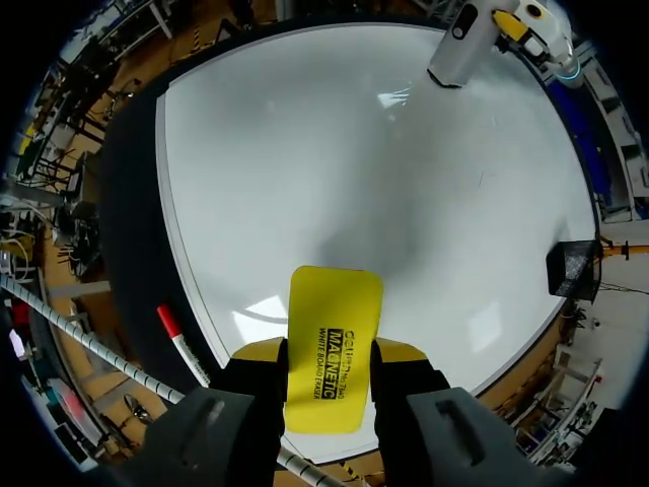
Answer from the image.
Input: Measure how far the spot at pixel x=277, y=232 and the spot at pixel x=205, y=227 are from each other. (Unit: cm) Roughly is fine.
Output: 7 centimeters.
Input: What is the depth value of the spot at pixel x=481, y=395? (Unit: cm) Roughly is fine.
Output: 20 centimeters.
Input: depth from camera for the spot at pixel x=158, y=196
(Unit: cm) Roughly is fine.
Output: 18 centimeters.
